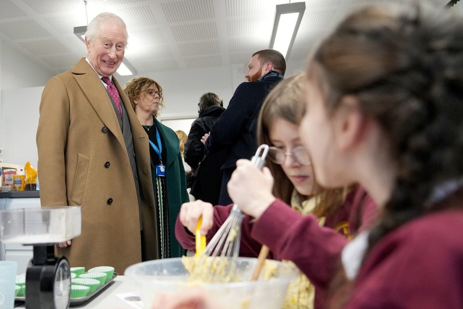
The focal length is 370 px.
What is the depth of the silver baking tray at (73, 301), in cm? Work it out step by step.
Endpoints: (14, 305), (113, 282)
Physical span ≈ 21.2 cm
Span in the image = sqrt((113 - 14)^2 + (305 - 282)^2) = 102 px
Distance = focal length * physical span / span in the image = 370 * 21.2 / 102 = 76.9 cm
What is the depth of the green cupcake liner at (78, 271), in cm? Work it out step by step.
Endpoints: (70, 271), (85, 270)
Physical span ≈ 3.7 cm
Span in the image = sqrt((85 - 70)^2 + (271 - 270)^2) = 15 px
Distance = focal length * physical span / span in the image = 370 * 3.7 / 15 = 91.3 cm
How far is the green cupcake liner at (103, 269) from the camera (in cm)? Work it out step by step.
Endpoints: (89, 269), (111, 278)
Physical span ≈ 6.2 cm
Span in the image = sqrt((111 - 89)^2 + (278 - 269)^2) = 24 px
Distance = focal length * physical span / span in the image = 370 * 6.2 / 24 = 95.6 cm
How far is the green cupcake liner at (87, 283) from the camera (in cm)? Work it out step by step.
Endpoints: (71, 282), (101, 285)
Physical span ≈ 6.7 cm
Span in the image = sqrt((101 - 71)^2 + (285 - 282)^2) = 30 px
Distance = focal length * physical span / span in the image = 370 * 6.7 / 30 = 82.6 cm
